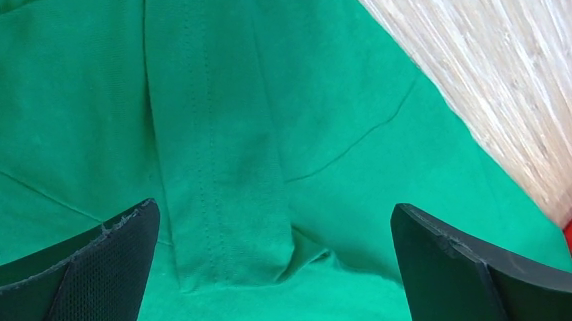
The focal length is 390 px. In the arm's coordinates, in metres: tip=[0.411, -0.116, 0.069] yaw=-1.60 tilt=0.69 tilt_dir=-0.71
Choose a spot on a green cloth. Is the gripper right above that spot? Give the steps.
Green cloth: pixel (193, 67)
Spot straight below the gripper: (234, 173)
Gap right in the image ~ -0.015 m
Gap up in the image ~ 0.051 m
Image right, in the arm's axes = (cos(yaw), sin(yaw)) = (cos(-1.60), sin(-1.60)) = (-0.029, -1.000)
Image up, in the arm's axes = (-sin(yaw), cos(yaw)) = (1.000, -0.029)
Move = gap right * image right + gap up * image up = -0.015 * (-0.029, -1.000) + 0.051 * (1.000, -0.029) = (0.051, 0.014) m
Target = tip + move = (0.411, -0.116) + (0.051, 0.014) = (0.462, -0.102) m
Length of the move = sqrt(0.051**2 + 0.014**2) = 0.053 m
Lined up (within 0.02 m)? 0.053 >= 0.02, so no
